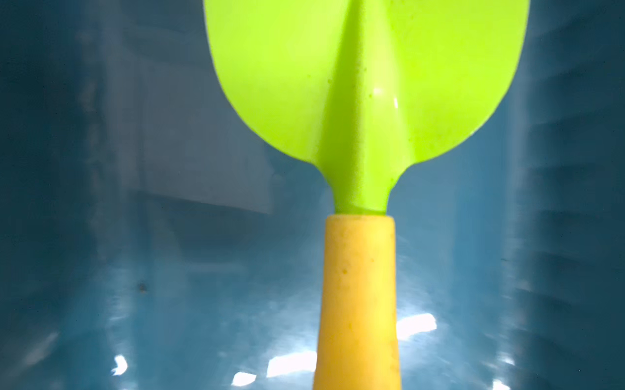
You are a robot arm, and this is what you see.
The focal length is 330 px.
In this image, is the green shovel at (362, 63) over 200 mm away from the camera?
no
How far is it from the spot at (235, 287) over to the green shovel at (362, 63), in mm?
118 mm
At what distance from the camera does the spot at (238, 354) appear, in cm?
16.6 cm
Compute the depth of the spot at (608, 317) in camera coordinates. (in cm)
13.3 cm
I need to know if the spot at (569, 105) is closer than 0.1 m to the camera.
no
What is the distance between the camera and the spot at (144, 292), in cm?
15.8 cm
